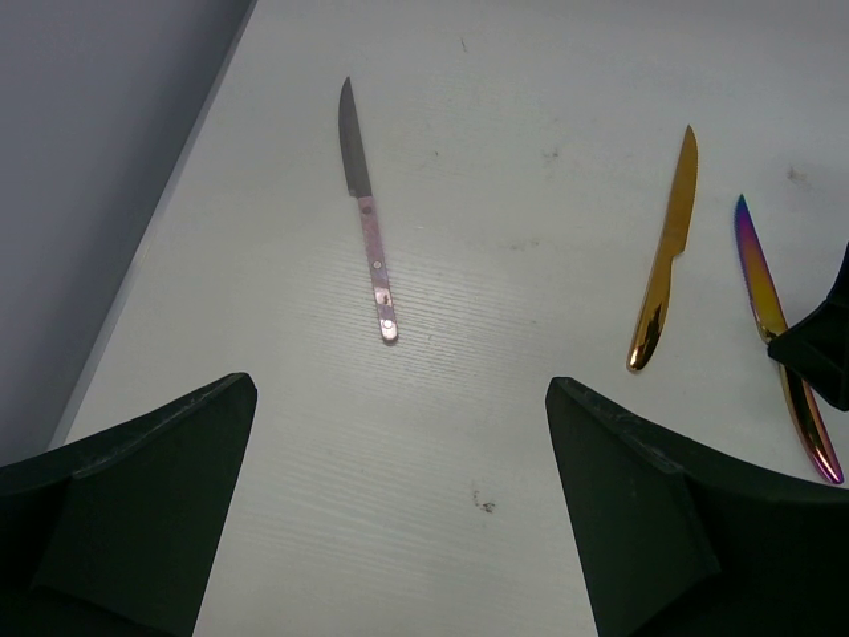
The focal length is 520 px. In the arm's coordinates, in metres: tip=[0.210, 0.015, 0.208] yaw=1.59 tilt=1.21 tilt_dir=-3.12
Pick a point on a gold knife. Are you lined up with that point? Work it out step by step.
Gold knife: at (682, 198)
Where the gripper would land if lowered vertically: (410, 452)
Offset right in the image: about 0.209 m
Offset up in the image: about 0.191 m
Image right, in the arm's axes = (cos(yaw), sin(yaw)) = (cos(1.59), sin(1.59)) = (-0.019, 1.000)
Image up, in the arm's axes = (-sin(yaw), cos(yaw)) = (-1.000, -0.019)
Move = offset right * image right + offset up * image up = 0.209 * (-0.019, 1.000) + 0.191 * (-1.000, -0.019) = (-0.195, 0.205) m
New position = tip + move = (0.210, 0.015) + (-0.195, 0.205) = (0.015, 0.220) m
Length of the move = sqrt((-0.195)^2 + 0.205^2) = 0.283 m
Lined up (within 0.02 m)? 0.283 >= 0.02, so no
